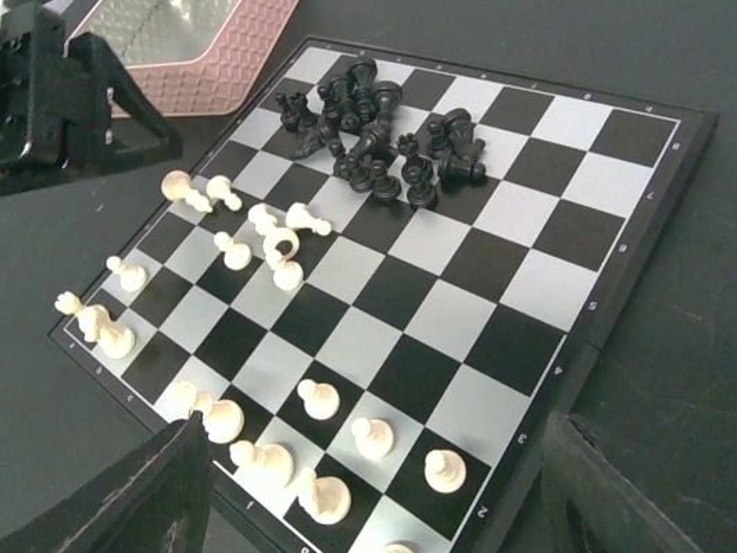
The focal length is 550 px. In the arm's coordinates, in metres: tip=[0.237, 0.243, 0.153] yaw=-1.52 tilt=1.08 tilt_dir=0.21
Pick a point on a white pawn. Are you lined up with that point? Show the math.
White pawn: pixel (321, 396)
Where the gripper would land if lowered vertically: (480, 543)
Offset right in the picture ≈ -0.061 m
Offset up in the picture ≈ 0.059 m
Picture right, in the arm's axes = (cos(yaw), sin(yaw)) = (cos(-1.52), sin(-1.52)) = (0.051, -0.999)
Picture up, in the arm's axes = (-sin(yaw), cos(yaw)) = (0.999, 0.051)
Move = offset right * picture right + offset up * picture up = -0.061 * (0.051, -0.999) + 0.059 * (0.999, 0.051) = (0.056, 0.064) m
Target = tip + move = (0.237, 0.243) + (0.056, 0.064) = (0.293, 0.307) m
Length of the move = sqrt(0.056^2 + 0.064^2) = 0.085 m
Lined up (within 0.02 m)? 0.085 >= 0.02, so no
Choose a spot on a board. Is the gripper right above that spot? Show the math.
Board: pixel (454, 320)
Where the gripper would land if lowered vertically: (480, 543)
Offset right in the picture ≈ 0.000 m
Offset up in the picture ≈ 0.091 m
Picture right, in the arm's axes = (cos(yaw), sin(yaw)) = (cos(-1.52), sin(-1.52)) = (0.051, -0.999)
Picture up, in the arm's axes = (-sin(yaw), cos(yaw)) = (0.999, 0.051)
Move = offset right * picture right + offset up * picture up = 0.000 * (0.051, -0.999) + 0.091 * (0.999, 0.051) = (0.091, 0.005) m
Target = tip + move = (0.237, 0.243) + (0.091, 0.005) = (0.328, 0.248) m
Length of the move = sqrt(0.091^2 + 0.005^2) = 0.091 m
Lined up (within 0.02 m)? 0.091 >= 0.02, so no
